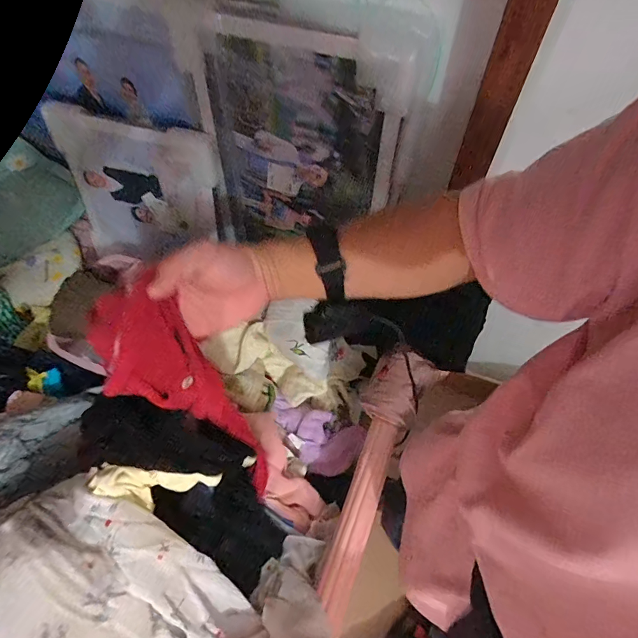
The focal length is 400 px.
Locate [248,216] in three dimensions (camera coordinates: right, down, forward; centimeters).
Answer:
(-16.1, -23.4, 90.1)

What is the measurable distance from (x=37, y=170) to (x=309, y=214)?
2.594ft

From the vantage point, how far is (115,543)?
0.425 m

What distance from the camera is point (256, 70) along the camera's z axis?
26.25 inches

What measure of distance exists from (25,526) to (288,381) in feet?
1.483

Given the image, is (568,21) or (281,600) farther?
(281,600)

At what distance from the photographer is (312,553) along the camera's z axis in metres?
0.581

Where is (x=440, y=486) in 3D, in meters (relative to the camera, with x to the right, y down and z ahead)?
(0.145, 0.201, 0.474)

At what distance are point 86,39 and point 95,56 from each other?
29 mm

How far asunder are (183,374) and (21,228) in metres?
1.034

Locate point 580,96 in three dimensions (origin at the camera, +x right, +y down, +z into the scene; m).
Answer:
(0.216, -0.184, 0.327)

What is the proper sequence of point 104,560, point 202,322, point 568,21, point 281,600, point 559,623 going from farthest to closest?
1. point 281,600
2. point 104,560
3. point 202,322
4. point 559,623
5. point 568,21

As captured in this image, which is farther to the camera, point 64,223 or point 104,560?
point 64,223

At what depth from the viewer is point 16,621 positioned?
39.5 centimetres

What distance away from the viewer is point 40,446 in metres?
0.629

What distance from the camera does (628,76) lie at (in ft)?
1.010

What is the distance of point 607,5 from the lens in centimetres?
21.6

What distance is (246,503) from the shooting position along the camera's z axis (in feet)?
1.928

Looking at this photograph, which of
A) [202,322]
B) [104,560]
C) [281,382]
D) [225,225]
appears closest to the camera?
[202,322]

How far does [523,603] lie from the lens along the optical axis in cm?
30.3

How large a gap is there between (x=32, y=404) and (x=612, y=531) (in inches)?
33.26

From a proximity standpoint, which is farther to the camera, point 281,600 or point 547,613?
point 281,600

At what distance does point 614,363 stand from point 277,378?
653 millimetres
